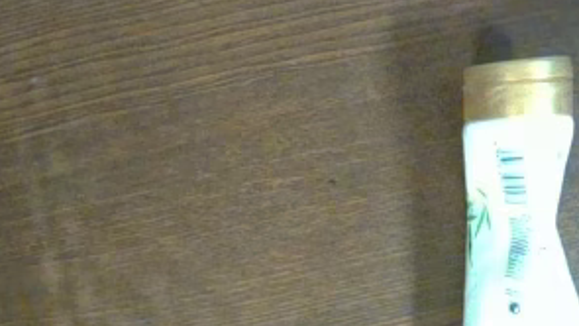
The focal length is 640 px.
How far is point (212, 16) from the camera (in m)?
0.348
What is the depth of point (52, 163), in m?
0.358
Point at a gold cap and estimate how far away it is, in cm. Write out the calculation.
Position in the image: (523, 87)
Opposite edges: (516, 61), (519, 114)
Size in the image = √((519 - 516)² + (114 - 61)²) = 53 px
Physical size ≈ 2.5 cm
Depth = focal length · physical size / size in the image = 640 · 2.5 / 53 = 30.2 cm
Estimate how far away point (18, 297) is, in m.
0.361
